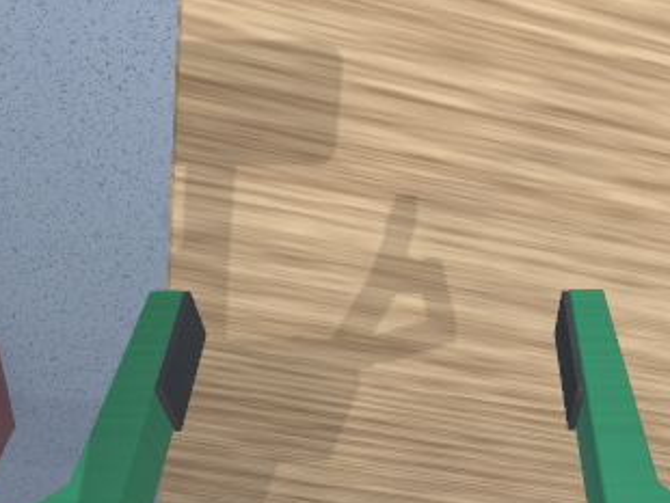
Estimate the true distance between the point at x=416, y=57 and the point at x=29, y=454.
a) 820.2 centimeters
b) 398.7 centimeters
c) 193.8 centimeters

c)

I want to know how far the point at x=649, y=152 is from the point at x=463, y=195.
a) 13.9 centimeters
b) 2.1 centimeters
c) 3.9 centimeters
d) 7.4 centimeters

d)

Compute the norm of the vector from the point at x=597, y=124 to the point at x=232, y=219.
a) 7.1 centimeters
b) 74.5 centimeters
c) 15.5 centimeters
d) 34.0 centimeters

c)

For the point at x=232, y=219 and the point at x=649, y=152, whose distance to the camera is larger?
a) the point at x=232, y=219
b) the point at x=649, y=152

a)

